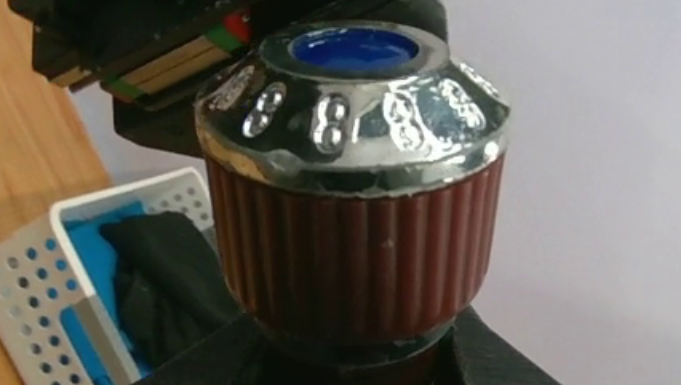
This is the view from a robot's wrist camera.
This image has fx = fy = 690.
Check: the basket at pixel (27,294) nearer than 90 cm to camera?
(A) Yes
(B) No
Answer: A
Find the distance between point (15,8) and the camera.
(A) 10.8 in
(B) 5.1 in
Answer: B
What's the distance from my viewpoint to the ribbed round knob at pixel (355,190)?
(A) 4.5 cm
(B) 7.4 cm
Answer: B
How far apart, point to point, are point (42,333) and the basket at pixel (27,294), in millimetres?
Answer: 28 mm
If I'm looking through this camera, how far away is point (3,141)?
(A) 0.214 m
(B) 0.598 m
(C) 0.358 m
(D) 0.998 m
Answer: B
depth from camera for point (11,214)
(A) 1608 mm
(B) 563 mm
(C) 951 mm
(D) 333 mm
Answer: B
